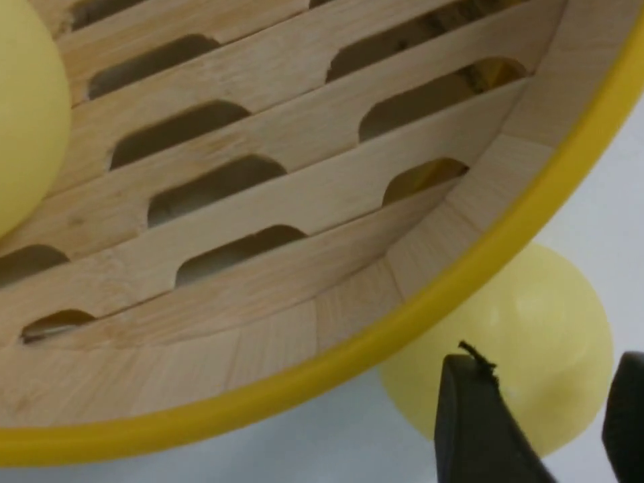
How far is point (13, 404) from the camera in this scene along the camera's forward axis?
4.24 inches

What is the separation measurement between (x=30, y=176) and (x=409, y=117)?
0.241 feet

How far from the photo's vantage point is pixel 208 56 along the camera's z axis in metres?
0.122

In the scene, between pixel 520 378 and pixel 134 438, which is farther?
pixel 520 378

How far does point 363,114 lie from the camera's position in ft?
0.407

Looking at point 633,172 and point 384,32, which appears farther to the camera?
point 633,172

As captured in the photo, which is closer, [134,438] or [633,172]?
[134,438]

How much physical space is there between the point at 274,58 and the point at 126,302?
61mm

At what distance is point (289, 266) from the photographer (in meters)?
0.129

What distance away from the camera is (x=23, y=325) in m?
0.132

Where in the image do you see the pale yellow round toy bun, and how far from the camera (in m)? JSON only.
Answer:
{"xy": [514, 301], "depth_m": 0.129}

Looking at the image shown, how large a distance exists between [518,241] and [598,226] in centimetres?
7.7

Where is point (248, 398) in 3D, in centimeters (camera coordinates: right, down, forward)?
(-1.2, 2.5, 9.7)

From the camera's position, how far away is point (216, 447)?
0.170 m

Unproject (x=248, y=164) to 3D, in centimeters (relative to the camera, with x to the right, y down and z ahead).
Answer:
(-1.6, -1.6, 12.8)

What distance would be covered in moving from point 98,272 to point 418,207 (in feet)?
0.229

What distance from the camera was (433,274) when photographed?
0.098 m

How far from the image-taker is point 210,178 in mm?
129
